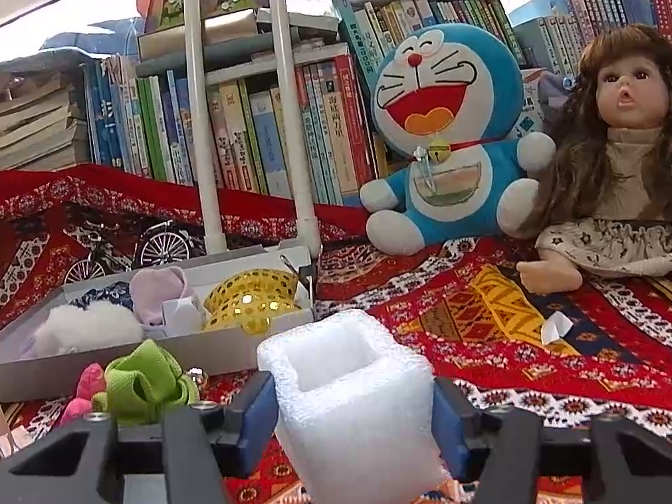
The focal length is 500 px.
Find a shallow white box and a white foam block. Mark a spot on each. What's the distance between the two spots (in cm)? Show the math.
Shallow white box: at (230, 350), depth ~ 32.3 cm
White foam block: at (351, 392), depth ~ 12.6 cm
Gap across the image ~ 8.4 cm
Depth gap = 32.3 - 12.6 = 19.7 cm
Distance = sqrt(gap across the image**2 + depth gap**2) = sqrt(8.4**2 + 19.7**2) = 21.4 cm
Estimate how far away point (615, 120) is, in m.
0.369
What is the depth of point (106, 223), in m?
0.589
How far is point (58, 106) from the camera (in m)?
0.557
